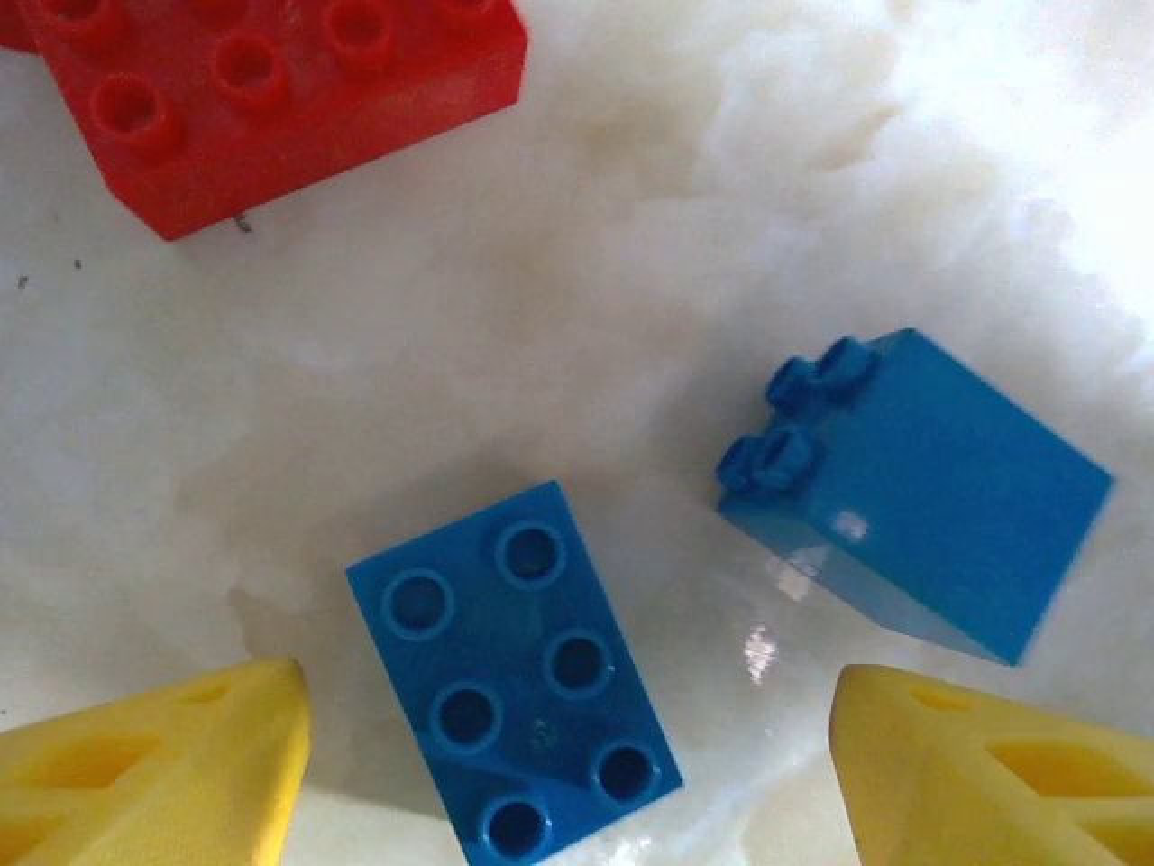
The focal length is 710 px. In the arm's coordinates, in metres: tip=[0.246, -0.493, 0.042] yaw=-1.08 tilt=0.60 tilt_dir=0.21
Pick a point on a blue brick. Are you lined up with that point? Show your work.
Blue brick: pixel (514, 693)
Spot straight below the gripper: (566, 692)
Gap right in the image ≈ -0.007 m
Gap up in the image ≈ -0.001 m
Image right, in the arm's axes = (cos(yaw), sin(yaw)) = (cos(-1.08), sin(-1.08)) = (0.471, -0.882)
Image up, in the arm's axes = (-sin(yaw), cos(yaw)) = (0.882, 0.471)
Move = gap right × image right + gap up × image up = -0.007 × (0.471, -0.882) + (-0.001) × (0.882, 0.471) = (-0.004, 0.006) m
Goal = tip + move = (0.246, -0.493) + (-0.004, 0.006) = (0.242, -0.487) m
Distance to move = √((-0.004)² + 0.006²) = 0.007 m
Lined up (within 0.02 m)? 0.007 < 0.02, so yes
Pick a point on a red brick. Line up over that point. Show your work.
Red brick: pixel (271, 91)
Spot straight below the gripper: (566, 692)
Gap right in the image ≈ -0.041 m
Gap up in the image ≈ 0.080 m
Image right, in the arm's axes = (cos(yaw), sin(yaw)) = (cos(-1.08), sin(-1.08)) = (0.471, -0.882)
Image up, in the arm's axes = (-sin(yaw), cos(yaw)) = (0.882, 0.471)
Move = gap right × image right + gap up × image up = -0.041 × (0.471, -0.882) + 0.080 × (0.882, 0.471) = (0.051, 0.074) m
Goal = tip + move = (0.246, -0.493) + (0.051, 0.074) = (0.297, -0.419) m
Distance to move = √(0.051² + 0.074²) = 0.090 m
Lined up before moving (within 0.02 m)? 0.090 ≥ 0.02, so no
